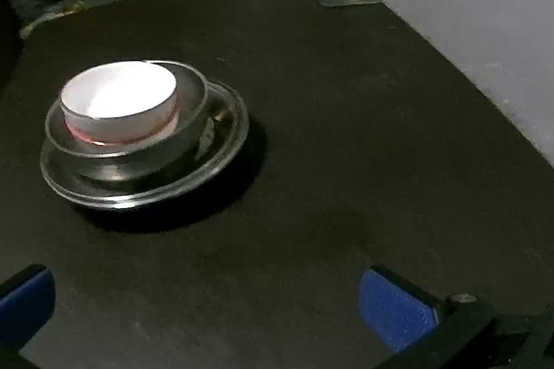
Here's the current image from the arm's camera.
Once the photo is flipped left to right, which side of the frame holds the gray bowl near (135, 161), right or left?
Right
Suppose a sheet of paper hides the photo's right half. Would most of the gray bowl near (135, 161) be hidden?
No
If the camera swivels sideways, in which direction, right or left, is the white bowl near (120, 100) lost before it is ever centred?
Right
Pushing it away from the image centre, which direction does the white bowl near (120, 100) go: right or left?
Left
